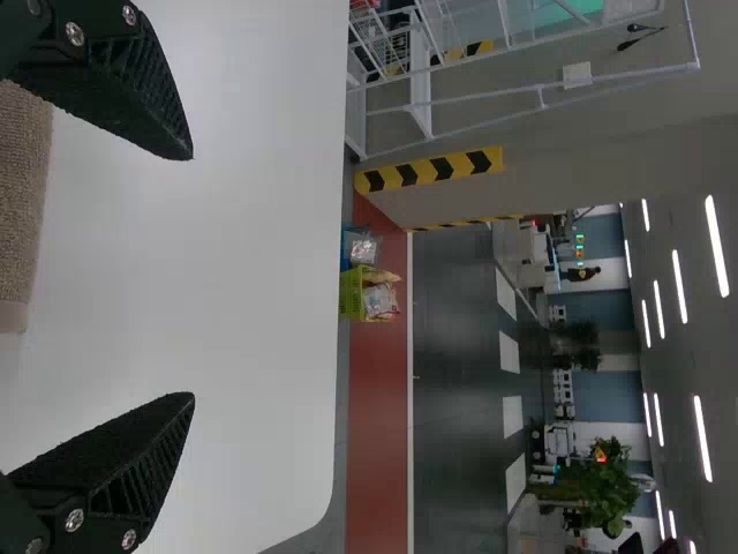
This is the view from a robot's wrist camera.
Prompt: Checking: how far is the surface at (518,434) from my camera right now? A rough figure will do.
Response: 7.30 m

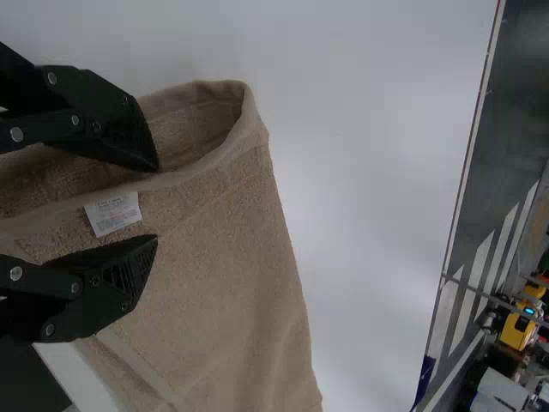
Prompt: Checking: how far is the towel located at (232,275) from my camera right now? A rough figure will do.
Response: 0.29 m

